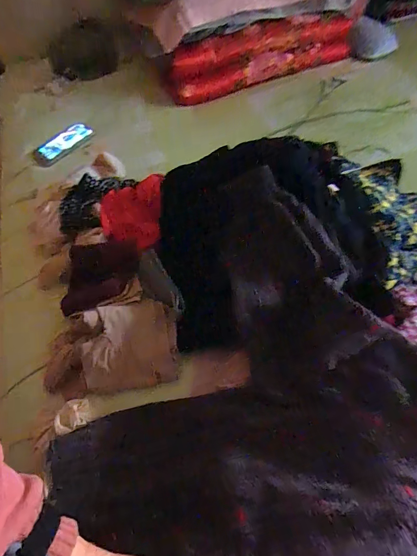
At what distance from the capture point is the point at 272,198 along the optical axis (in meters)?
0.566

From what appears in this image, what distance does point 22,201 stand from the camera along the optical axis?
846 millimetres

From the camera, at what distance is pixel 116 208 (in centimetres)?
68.6

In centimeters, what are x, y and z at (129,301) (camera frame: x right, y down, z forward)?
(-13.1, 4.0, 58.6)

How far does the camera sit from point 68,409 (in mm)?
529

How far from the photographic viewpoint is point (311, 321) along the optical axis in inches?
20.10

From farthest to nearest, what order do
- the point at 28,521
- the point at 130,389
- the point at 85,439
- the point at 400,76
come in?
the point at 400,76
the point at 130,389
the point at 85,439
the point at 28,521

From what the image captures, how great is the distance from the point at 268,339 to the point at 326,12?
1.131m

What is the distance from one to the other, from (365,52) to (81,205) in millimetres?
983

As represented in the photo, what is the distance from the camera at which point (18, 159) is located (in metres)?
0.967

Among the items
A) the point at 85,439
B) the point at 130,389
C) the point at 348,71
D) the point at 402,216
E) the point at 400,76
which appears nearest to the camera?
the point at 85,439

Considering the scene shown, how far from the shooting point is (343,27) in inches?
45.16

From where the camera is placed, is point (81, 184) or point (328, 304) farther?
point (81, 184)

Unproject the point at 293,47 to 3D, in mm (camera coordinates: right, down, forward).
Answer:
(262, -710, 1093)

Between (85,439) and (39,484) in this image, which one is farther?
(85,439)

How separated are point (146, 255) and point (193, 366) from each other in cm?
21.4

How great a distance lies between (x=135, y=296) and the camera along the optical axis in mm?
589

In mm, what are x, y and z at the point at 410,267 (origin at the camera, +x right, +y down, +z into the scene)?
(343, -19, 602)

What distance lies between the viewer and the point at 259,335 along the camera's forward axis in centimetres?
54.2

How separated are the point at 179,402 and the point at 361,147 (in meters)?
0.763

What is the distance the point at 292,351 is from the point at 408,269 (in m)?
0.264

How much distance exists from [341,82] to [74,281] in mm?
948

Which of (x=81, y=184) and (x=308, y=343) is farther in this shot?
(x=81, y=184)
